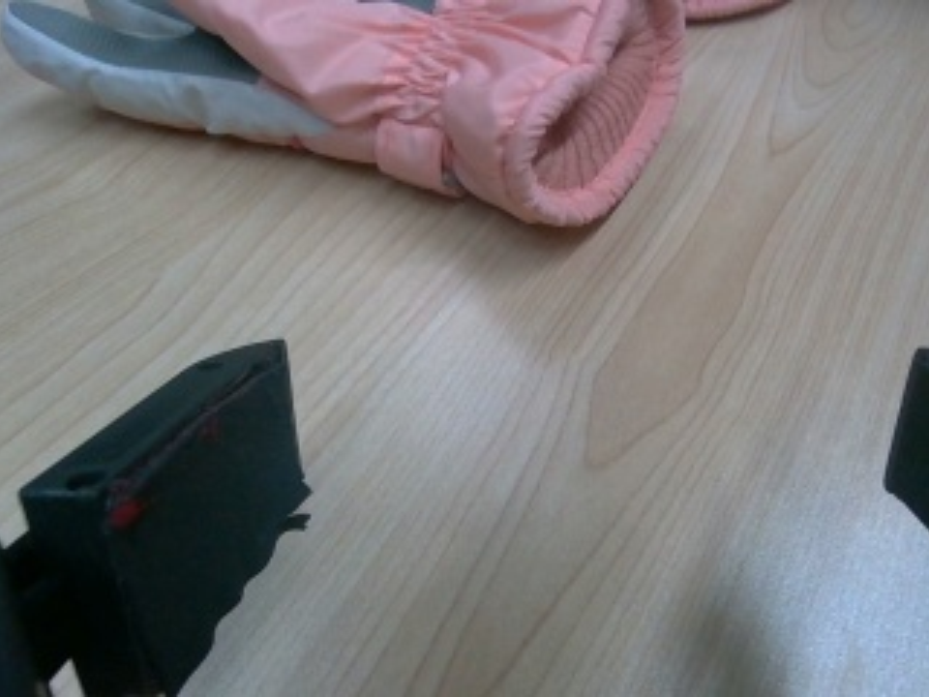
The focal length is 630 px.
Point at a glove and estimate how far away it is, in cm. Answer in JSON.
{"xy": [500, 97], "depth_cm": 14.7}
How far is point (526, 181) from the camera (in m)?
0.15
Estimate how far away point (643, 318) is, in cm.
16.3
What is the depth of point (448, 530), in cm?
12.9
